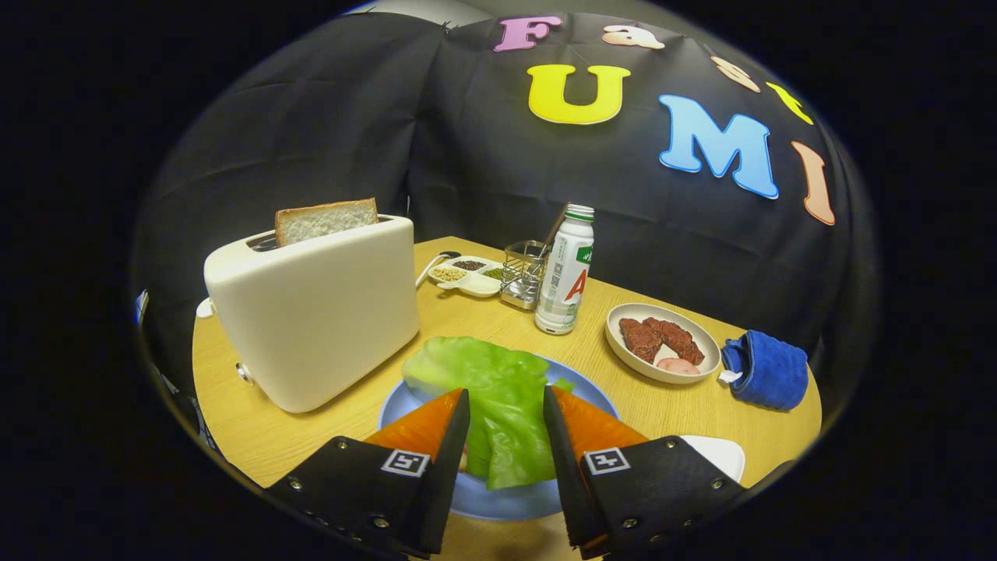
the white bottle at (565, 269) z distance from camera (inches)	12.5
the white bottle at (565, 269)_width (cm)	5.9
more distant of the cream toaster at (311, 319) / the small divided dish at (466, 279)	small divided dish
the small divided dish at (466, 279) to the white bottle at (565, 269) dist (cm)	21.5
